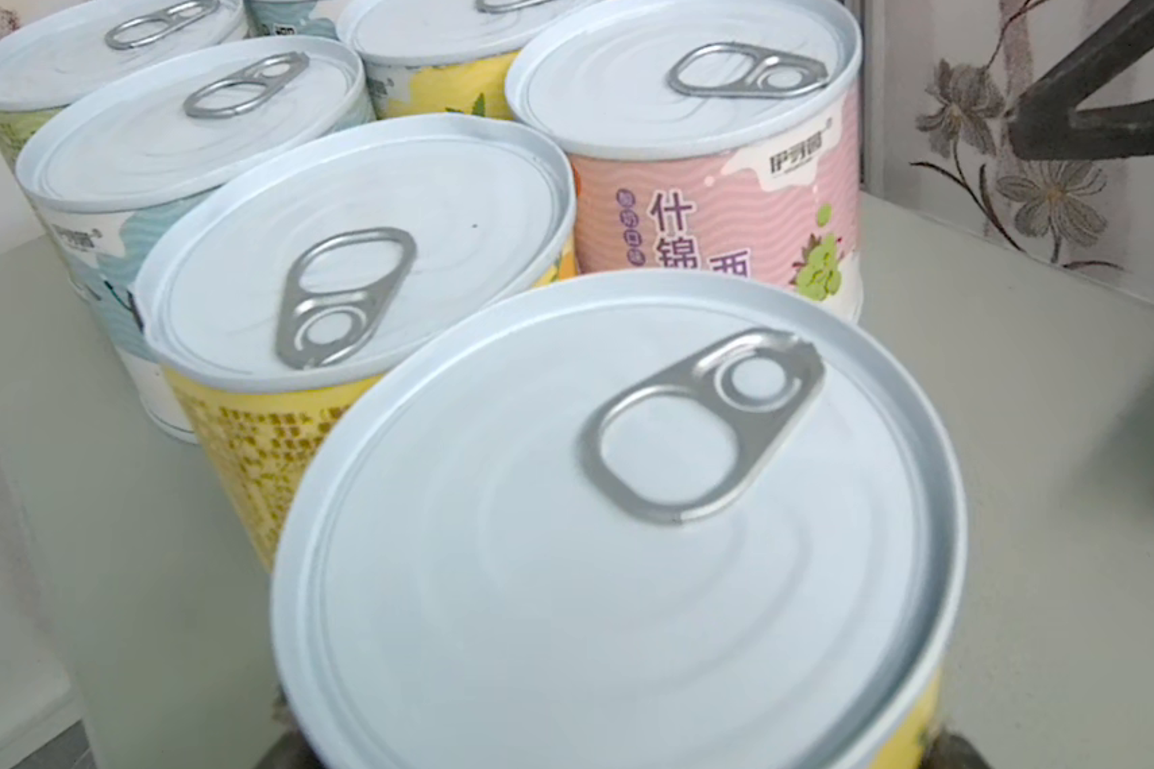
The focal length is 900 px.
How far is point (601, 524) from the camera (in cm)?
9.9
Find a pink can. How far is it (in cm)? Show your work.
Location: (689, 88)
Edge pixels: (566, 150), (859, 148)
Size in the image = √((859 − 566)² + (150 − 148)²) = 293 px
True size ≈ 5.7 cm
Depth = focal length × true size / size in the image = 900 × 5.7 / 293 = 17.5 cm
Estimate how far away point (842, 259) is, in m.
0.190
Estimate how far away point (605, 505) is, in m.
0.101
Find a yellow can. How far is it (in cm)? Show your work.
Location: (392, 223)
Edge pixels: (189, 424), (506, 123)
Size in the image = √((506 − 189)² + (424 − 123)²) = 437 px
True size ≈ 7.5 cm
Depth = focal length × true size / size in the image = 900 × 7.5 / 437 = 15.4 cm
